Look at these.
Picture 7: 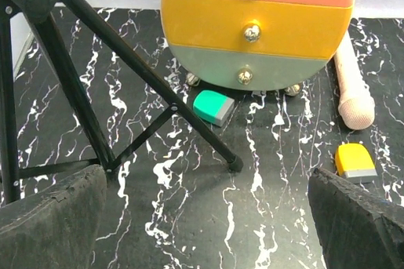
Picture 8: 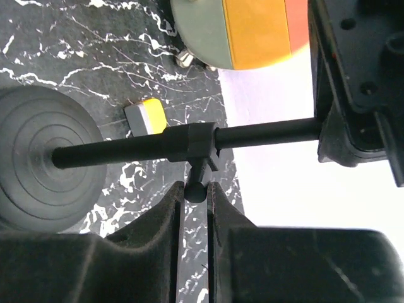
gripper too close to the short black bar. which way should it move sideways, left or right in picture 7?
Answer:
right
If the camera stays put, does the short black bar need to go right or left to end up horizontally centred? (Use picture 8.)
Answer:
left
